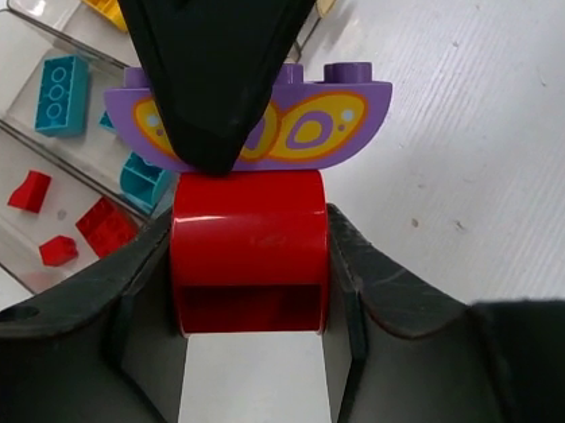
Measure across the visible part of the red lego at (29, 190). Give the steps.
Real span ≈ 3.1 cm
Opposite edges: (23, 209), (37, 171)
Span in pixels = √((37 − 23)² + (209 − 171)²) = 40 px
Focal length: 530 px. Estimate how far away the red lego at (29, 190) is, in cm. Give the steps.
Distance = focal length × real span / span in pixels = 530 × 3.1 / 40 = 41.1 cm
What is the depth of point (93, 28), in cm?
46.4
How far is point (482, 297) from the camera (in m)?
0.314
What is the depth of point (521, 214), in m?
0.322
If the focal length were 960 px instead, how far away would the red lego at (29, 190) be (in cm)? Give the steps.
Distance = focal length × real span / span in pixels = 960 × 3.1 / 40 = 74.4 cm
